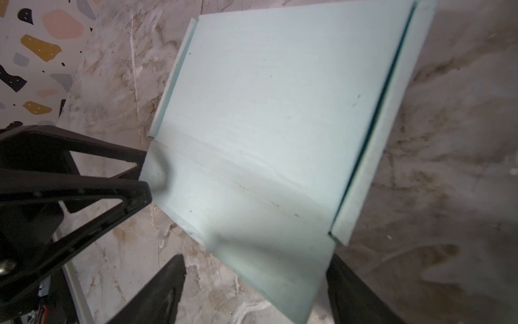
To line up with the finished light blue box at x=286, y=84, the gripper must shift right.
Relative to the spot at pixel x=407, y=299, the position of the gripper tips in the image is higher.
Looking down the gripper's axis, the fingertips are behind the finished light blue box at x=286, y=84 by 4.1 centimeters.
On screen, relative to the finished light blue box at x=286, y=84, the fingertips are lower.
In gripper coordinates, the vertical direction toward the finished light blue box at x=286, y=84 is up.
